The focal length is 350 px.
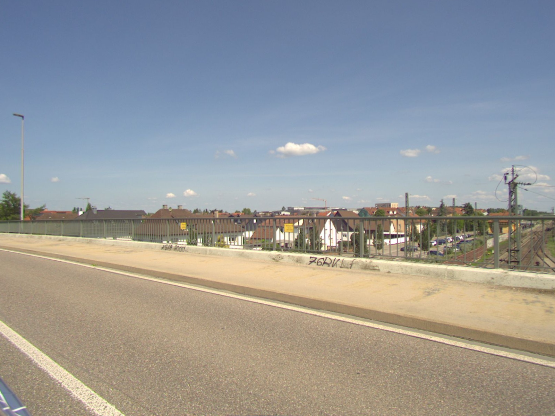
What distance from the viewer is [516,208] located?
20.5m

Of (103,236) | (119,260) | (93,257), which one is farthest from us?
(103,236)

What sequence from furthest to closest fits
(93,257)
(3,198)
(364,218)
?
(3,198) → (93,257) → (364,218)

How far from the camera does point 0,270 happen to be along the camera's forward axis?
9.44m

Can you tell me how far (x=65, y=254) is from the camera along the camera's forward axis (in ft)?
39.0

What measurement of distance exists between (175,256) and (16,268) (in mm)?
4565

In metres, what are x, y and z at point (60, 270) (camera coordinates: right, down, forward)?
(-5.84, 1.65, 9.13)

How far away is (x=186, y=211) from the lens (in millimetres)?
60486

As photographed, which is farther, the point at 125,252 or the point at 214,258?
the point at 125,252

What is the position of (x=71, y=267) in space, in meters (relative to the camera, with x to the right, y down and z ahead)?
(-5.91, 1.66, 9.72)

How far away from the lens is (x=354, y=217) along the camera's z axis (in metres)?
7.78

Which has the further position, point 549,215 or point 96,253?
point 96,253

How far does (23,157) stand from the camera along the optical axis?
2398 centimetres

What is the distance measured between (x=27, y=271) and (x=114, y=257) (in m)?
2.33

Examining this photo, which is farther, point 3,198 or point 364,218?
point 3,198

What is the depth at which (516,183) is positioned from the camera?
67.0ft

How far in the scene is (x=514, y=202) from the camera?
20.8 m

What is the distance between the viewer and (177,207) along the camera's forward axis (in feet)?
196

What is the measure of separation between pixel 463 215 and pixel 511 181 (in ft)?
59.3

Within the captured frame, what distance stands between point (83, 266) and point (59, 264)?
110 centimetres

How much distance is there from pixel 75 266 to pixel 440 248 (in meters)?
9.87

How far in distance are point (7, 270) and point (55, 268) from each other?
3.80 feet

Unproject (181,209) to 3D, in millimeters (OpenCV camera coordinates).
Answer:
(-16780, 316, 60100)
